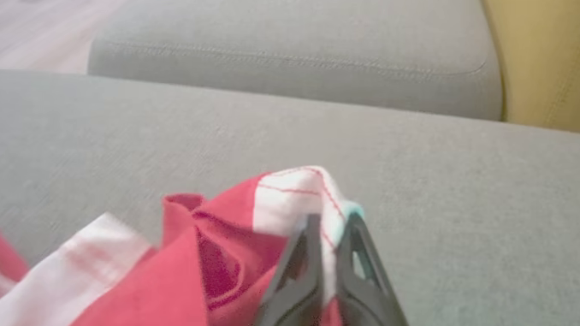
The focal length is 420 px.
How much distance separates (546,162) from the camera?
29.4cm

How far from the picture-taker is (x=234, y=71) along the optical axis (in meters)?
0.55

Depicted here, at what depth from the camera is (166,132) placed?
0.33 meters

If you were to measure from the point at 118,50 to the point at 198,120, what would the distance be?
306 millimetres

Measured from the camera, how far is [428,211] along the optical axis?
24.6cm

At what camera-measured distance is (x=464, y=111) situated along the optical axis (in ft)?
1.67

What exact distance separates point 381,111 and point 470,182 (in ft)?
0.38

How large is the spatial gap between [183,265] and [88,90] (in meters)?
0.34

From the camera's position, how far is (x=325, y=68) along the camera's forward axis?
0.52m

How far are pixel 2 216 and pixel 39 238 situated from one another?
0.115 feet

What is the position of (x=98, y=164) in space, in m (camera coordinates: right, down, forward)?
(-0.128, 0.002, 0.293)

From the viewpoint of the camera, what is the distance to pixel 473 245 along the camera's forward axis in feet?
0.74

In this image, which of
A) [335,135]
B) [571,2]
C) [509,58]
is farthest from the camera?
[509,58]

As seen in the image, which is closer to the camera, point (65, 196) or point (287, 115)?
point (65, 196)

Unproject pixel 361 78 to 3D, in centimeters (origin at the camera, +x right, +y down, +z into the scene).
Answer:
(8.7, -10.2, 51.3)

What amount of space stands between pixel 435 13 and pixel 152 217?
19.68 inches

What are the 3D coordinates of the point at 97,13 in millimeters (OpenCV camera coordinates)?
(-688, -536, 1602)

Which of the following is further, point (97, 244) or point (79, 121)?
point (79, 121)

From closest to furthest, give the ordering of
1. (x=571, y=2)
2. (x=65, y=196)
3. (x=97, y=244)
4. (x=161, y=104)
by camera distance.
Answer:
(x=97, y=244)
(x=65, y=196)
(x=161, y=104)
(x=571, y=2)

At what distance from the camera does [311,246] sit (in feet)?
0.29

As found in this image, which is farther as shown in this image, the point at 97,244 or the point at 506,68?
the point at 506,68

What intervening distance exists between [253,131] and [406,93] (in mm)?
256

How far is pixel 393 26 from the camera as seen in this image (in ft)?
1.78
